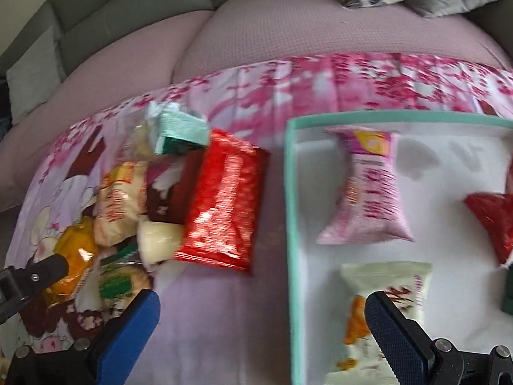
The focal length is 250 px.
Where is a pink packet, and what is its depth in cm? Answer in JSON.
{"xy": [369, 215], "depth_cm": 14.8}
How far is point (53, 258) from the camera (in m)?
0.131
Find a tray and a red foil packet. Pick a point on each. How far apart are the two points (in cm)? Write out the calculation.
Tray: pixel (449, 155), depth ≈ 18.1 cm
Red foil packet: pixel (223, 213), depth ≈ 18.4 cm
Difference in the image plane ≈ 21.6 cm
Depth difference = 18.4 - 18.1 = 0.3 cm
Straight-line distance = √(difference in the image plane² + depth difference²) = √(21.6² + 0.3²) = 21.6 cm
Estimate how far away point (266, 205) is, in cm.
20.6
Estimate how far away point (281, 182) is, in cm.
21.3
